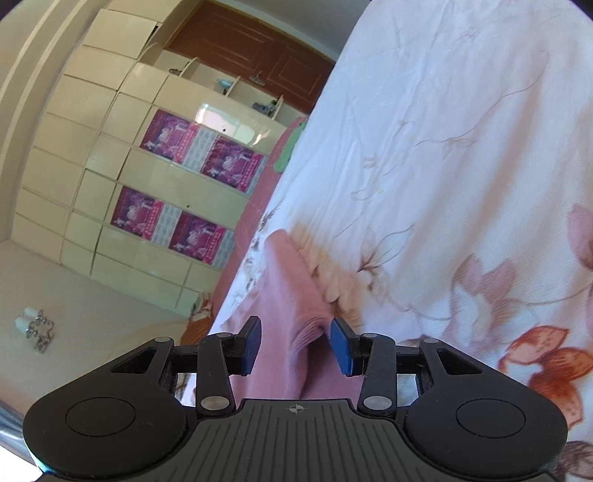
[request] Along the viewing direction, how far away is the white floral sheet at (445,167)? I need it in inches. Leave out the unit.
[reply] 6.1
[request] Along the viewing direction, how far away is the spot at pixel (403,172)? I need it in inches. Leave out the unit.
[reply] 7.5
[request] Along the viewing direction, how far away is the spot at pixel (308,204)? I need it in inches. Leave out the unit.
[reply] 12.8
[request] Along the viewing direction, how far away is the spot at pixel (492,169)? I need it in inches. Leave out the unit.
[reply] 4.8
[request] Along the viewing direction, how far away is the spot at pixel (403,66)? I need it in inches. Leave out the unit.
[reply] 9.2
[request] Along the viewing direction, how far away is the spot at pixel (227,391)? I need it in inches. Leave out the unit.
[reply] 2.4
